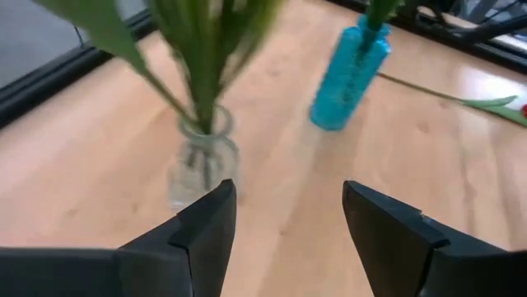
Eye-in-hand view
[request] What is the vertical displacement of the blue vase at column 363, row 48 from the gripper axis in the gripper frame?
[reply] Up 6 cm.
[request] For the next grasp on the blue vase, shift left or shift right?
[reply] Right.
